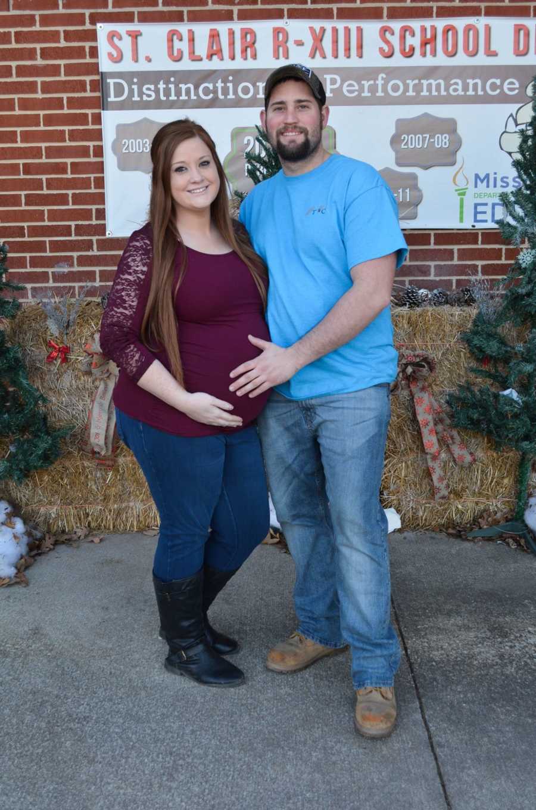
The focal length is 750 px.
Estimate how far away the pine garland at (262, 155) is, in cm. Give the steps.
Opposite edges: (256, 126), (279, 171)
Physical size: about 25.8 cm
Apparent size = sqrt((279 - 256)^2 + (171 - 126)^2) = 51 px
Distance = focal length * physical size / apparent size = 750 * 25.8 / 51 = 379.4 cm
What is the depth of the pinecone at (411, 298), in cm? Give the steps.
Opposite edges: (411, 286), (411, 308)
Physical size: about 12.5 cm
Apparent size = 308 - 286 = 22 px
Distance = focal length * physical size / apparent size = 750 * 12.5 / 22 = 426.1 cm
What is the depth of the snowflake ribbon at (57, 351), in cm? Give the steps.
Opposite edges: (52, 339), (52, 362)
Physical size: about 12.1 cm
Apparent size = 362 - 339 = 23 px
Distance = focal length * physical size / apparent size = 750 * 12.1 / 23 = 394.6 cm
